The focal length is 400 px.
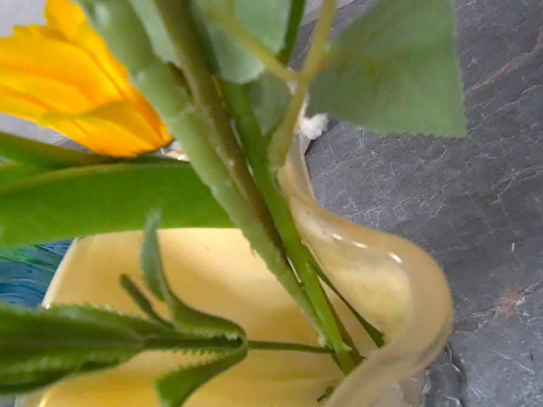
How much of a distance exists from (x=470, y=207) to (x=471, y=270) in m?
0.047

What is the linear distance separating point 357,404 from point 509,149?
0.928 feet

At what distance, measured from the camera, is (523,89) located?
31.0cm

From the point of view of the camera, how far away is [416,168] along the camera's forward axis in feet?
1.115

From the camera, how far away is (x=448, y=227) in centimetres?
30.4

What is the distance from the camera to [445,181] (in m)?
0.320

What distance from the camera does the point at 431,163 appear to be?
333mm

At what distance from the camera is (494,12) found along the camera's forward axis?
0.353 metres

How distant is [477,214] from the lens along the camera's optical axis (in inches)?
11.59

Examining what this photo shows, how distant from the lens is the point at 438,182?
1.061 feet

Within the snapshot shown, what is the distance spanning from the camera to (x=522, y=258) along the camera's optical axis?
0.868 ft

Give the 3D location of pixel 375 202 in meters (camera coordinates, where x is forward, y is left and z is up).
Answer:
(0.351, -0.094, 0.000)

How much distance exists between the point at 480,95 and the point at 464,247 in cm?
12.6

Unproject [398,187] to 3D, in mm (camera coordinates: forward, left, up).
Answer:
(343, -112, 12)

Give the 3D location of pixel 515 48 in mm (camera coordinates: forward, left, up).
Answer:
(328, -205, 120)

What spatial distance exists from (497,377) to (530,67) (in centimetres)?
22.8
